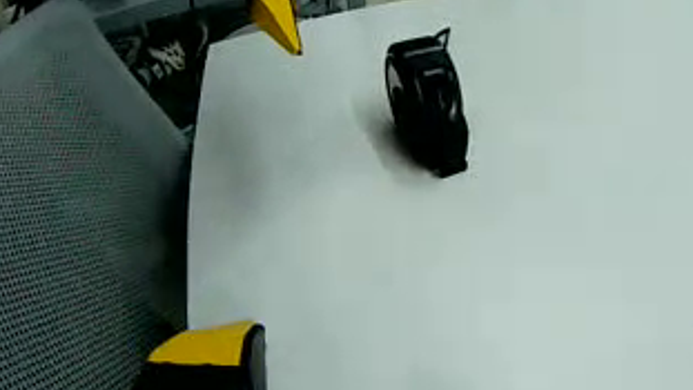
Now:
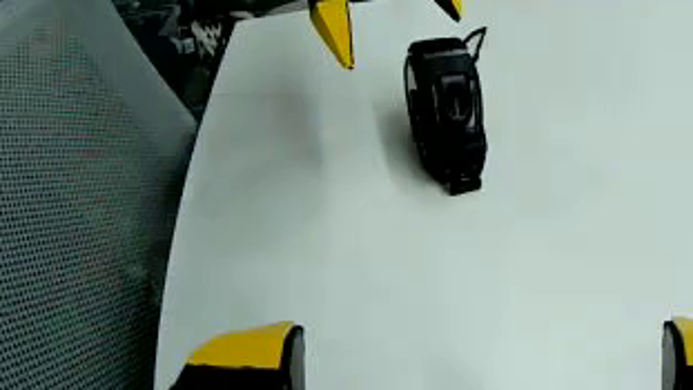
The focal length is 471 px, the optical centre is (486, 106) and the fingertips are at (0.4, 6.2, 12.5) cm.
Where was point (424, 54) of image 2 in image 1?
[404, 53]
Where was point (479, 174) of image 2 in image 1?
[464, 157]
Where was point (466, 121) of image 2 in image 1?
[448, 110]
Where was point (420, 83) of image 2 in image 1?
[403, 80]
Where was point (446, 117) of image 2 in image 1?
[431, 108]
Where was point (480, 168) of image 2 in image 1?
[464, 151]
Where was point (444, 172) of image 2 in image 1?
[432, 158]
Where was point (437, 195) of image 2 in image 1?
[427, 179]
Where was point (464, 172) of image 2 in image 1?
[451, 156]
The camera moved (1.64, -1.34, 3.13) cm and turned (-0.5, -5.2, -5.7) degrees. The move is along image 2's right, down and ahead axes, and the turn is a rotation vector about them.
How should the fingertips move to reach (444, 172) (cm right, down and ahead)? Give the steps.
Same point in image 1: (432, 158)
Lens distortion: small
With the camera's turn undone = (432, 158) rotated by (0.5, 5.2, 5.7) degrees = (470, 150)
Shift in x = 470 − 444 = 26 px
Pixels from centre = 470 − 486 = -16 px
Depth = (focal length × move right − pixels from centre × move ahead) / shift = (471 × 1.64 − (-16) × 3.13) / 26 = (772.44 − (-50.08)) / 26 = 822.52 / 26 = 31.6 cm
Right of the camera = (x − centre x) × depth / focal length = (444 − 486) × 31.6 / 471 = -2.8 cm
Down from the camera = (y − centre y) × depth / focal length = (172 − 106) × 31.6 / 471 = 4.4 cm
From the fingertips = (right, down, depth) − fingertips = (-2.8, 4.4, 31.6) − (0.4, 6.2, 12.5) = (-3.2, -1.8, 19.1) cm
Between the fingers? no
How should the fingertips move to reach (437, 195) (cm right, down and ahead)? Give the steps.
Same point in image 1: (427, 179)
Lens distortion: small
With the camera's turn undone = (427, 179) rotated by (0.5, 5.2, 5.7) degrees = (463, 170)
Shift in x = 463 − 437 = 26 px
Pixels from centre = 463 − 486 = -23 px
Depth = (focal length × move right − pixels from centre × move ahead) / shift = (471 × 1.64 − (-23) × 3.13) / 26 = (772.44 − (-71.99)) / 26 = 844.43 / 26 = 32.5 cm
Right of the camera = (x − centre x) × depth / focal length = (437 − 486) × 32.5 / 471 = -3.4 cm
Down from the camera = (y − centre y) × depth / focal length = (195 − 106) × 32.5 / 471 = 6.1 cm
From the fingertips = (right, down, depth) − fingertips = (-3.4, 6.1, 32.5) − (0.4, 6.2, 12.5) = (-3.8, -0.1, 20.0) cm
Between the fingers? no
